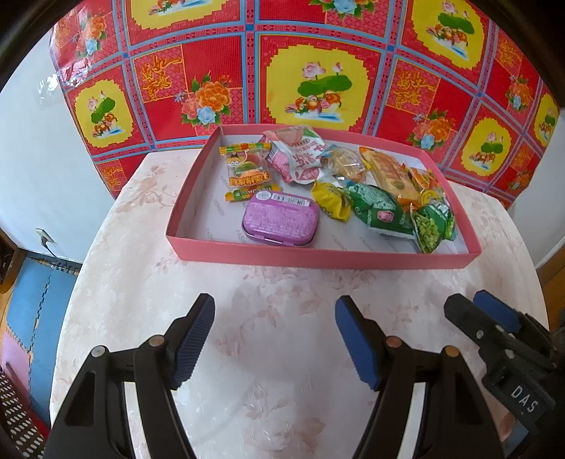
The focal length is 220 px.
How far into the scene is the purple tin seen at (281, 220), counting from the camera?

Around 162 millimetres.

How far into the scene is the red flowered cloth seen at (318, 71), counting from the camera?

Around 171 millimetres.

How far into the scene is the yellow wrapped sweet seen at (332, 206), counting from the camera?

Around 174 millimetres.

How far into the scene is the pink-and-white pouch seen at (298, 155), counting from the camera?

Around 184 millimetres.

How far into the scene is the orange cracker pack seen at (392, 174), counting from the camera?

Around 197 millimetres.

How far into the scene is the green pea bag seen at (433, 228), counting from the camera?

Around 153 millimetres.

